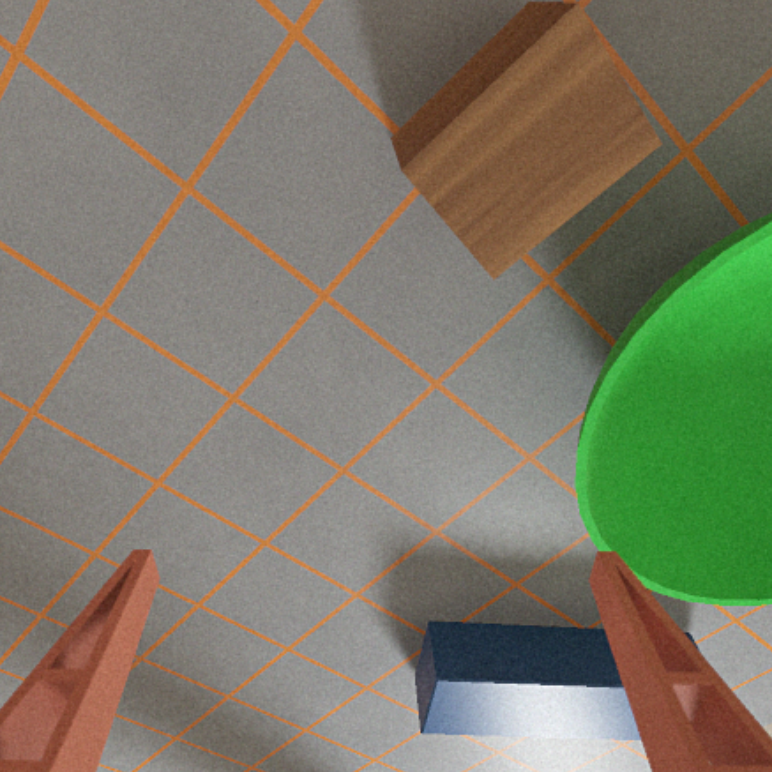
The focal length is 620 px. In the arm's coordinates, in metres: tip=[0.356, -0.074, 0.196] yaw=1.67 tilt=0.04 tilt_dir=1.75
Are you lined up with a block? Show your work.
Block: pixel (525, 135)
Where the gripper would land: (362, 344)
Error right in the picture ≈ 0.035 m
Error up in the picture ≈ 0.069 m
Picture right, in the arm's axes = (cos(yaw), sin(yaw)) = (cos(1.67), sin(1.67)) = (-0.099, 0.995)
Picture up, in the arm's axes = (-sin(yaw), cos(yaw)) = (-0.995, -0.099)
Move = error right * picture right + error up * picture up = 0.035 * (-0.099, 0.995) + 0.069 * (-0.995, -0.099) = (-0.072, 0.028) m
Goal = tip + move = (0.356, -0.074) + (-0.072, 0.028) = (0.284, -0.046) m
Length of the move = sqrt((-0.072)^2 + 0.028^2) = 0.077 m
Lined up (within 0.02 m)? 0.077 >= 0.02, so no
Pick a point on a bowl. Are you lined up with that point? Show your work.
Bowl: pixel (737, 419)
Where the gripper would land: (362, 344)
Error right in the picture ≈ 0.134 m
Error up in the picture ≈ -0.030 m
Picture right, in the arm's axes = (cos(yaw), sin(yaw)) = (cos(1.67), sin(1.67)) = (-0.099, 0.995)
Picture up, in the arm's axes = (-sin(yaw), cos(yaw)) = (-0.995, -0.099)
Move = error right * picture right + error up * picture up = 0.134 * (-0.099, 0.995) + (-0.030) * (-0.995, -0.099) = (0.017, 0.136) m
Goal = tip + move = (0.356, -0.074) + (0.017, 0.136) = (0.373, 0.062) m
Length of the move = sqrt(0.017^2 + 0.136^2) = 0.137 m
Lined up (within 0.02 m)? 0.137 >= 0.02, so no
